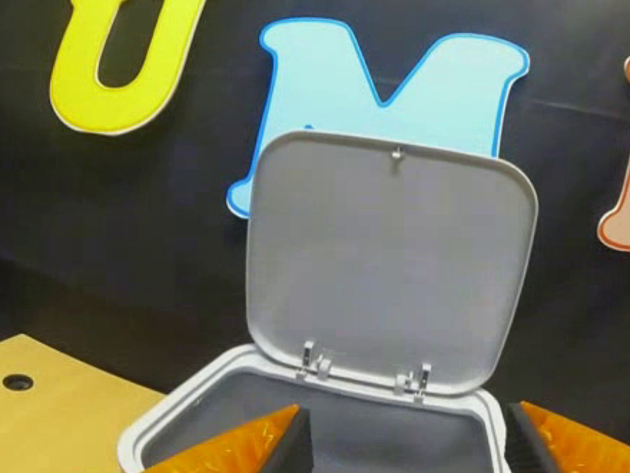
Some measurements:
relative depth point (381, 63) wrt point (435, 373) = 16.8 cm
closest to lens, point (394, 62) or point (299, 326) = point (299, 326)
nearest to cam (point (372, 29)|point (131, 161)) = point (372, 29)
